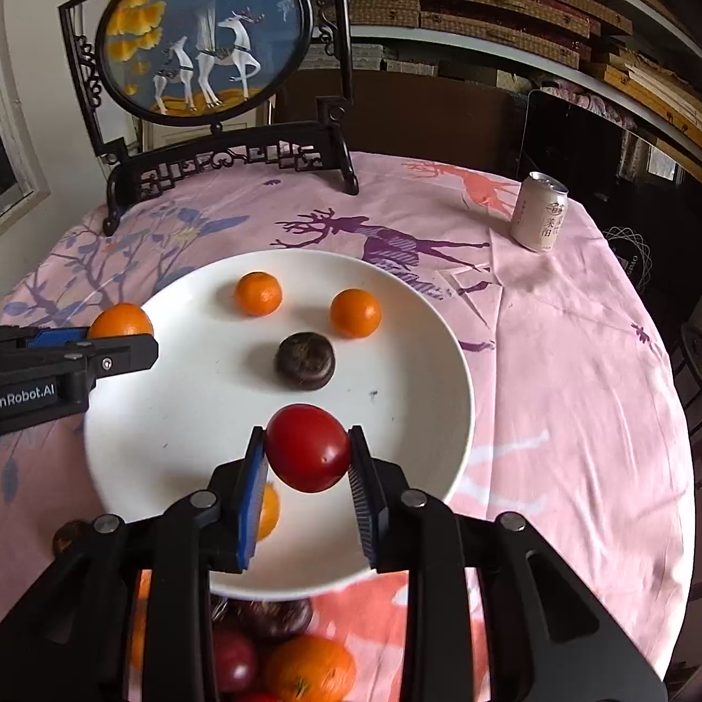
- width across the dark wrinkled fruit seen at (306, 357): 3.9 centimeters
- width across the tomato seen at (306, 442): 3.1 centimeters
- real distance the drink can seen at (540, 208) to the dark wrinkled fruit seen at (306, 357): 32.3 centimeters
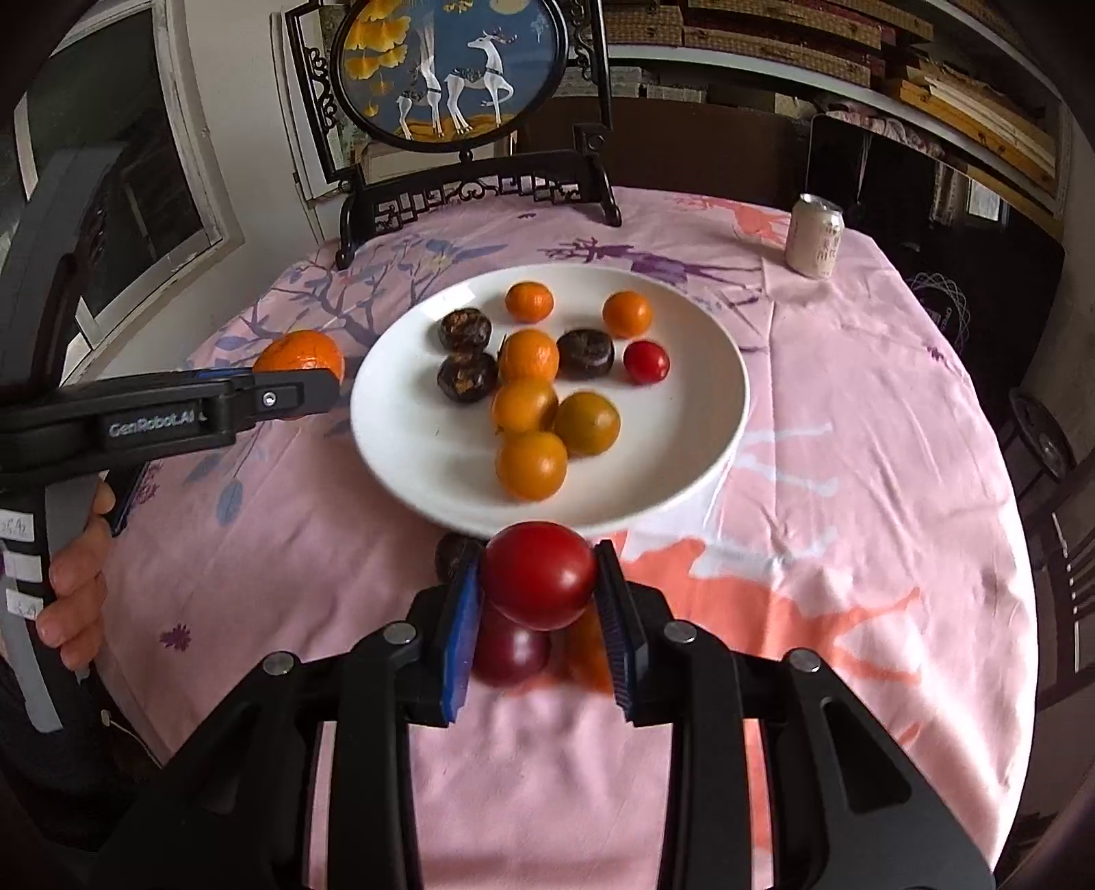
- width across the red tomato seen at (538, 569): 3.2 centimeters
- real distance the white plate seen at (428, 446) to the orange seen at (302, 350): 11.3 centimeters
